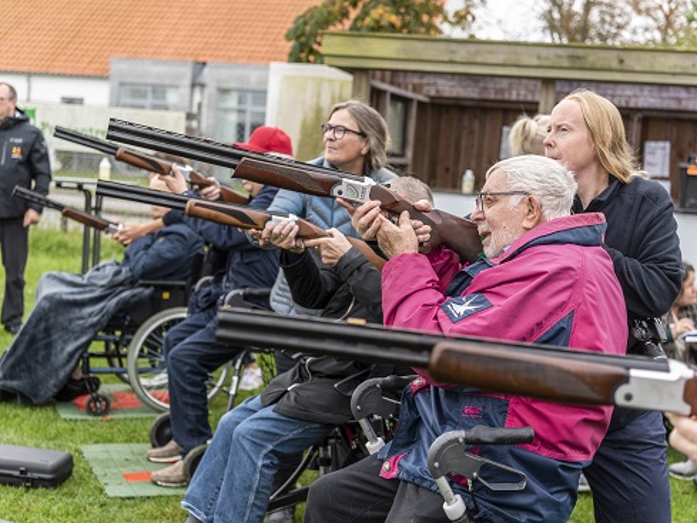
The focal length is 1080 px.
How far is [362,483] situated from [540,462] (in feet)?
2.25

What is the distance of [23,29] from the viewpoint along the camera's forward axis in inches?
1194

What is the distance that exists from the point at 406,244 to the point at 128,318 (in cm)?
416

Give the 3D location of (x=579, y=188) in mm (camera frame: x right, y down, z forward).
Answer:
(845, -266, 3927)

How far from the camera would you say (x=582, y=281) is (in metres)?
3.16

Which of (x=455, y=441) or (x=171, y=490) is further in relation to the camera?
(x=171, y=490)

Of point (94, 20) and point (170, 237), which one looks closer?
point (170, 237)

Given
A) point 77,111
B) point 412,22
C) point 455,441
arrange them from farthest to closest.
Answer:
1. point 77,111
2. point 412,22
3. point 455,441

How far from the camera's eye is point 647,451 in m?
3.73

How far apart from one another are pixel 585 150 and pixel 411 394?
1134mm

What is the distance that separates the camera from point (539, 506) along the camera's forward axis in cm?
318

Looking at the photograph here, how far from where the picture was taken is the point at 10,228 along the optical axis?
31.8 feet

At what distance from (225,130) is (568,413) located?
21205 millimetres

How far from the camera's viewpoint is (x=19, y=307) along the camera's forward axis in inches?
383

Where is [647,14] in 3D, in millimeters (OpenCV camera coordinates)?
(7388, -6086, 26523)

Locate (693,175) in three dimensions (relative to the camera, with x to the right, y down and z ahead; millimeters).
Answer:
(2904, -720, 9030)

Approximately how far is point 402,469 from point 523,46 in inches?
250

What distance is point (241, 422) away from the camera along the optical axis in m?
4.54

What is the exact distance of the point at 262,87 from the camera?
945 inches

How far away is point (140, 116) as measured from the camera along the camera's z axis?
638 inches

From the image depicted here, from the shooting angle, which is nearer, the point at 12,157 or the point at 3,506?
the point at 3,506

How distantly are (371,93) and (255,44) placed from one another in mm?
18470

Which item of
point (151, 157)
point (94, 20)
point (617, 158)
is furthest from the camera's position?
point (94, 20)
